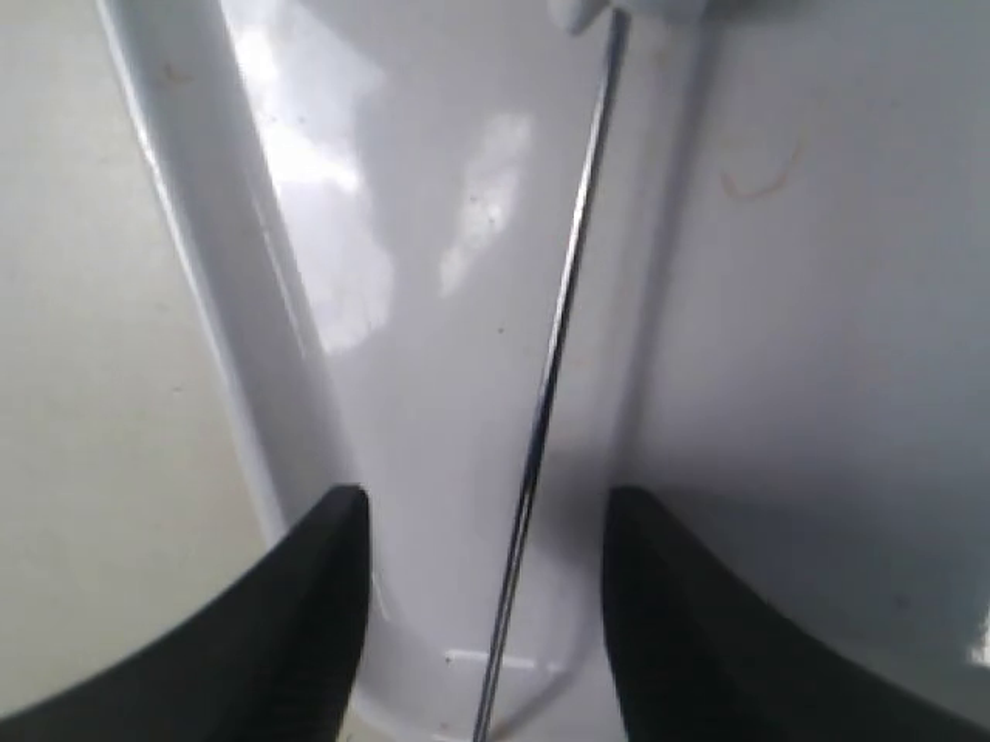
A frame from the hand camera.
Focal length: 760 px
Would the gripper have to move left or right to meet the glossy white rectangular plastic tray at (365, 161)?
left

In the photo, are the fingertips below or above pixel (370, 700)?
above

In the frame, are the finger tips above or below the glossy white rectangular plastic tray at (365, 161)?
below

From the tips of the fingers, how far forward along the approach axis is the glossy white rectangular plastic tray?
3.1cm

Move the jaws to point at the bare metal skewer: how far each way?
right: 0.0cm, down: 4.1cm

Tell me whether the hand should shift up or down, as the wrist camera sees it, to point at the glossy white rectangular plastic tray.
up

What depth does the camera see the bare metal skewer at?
14.4cm

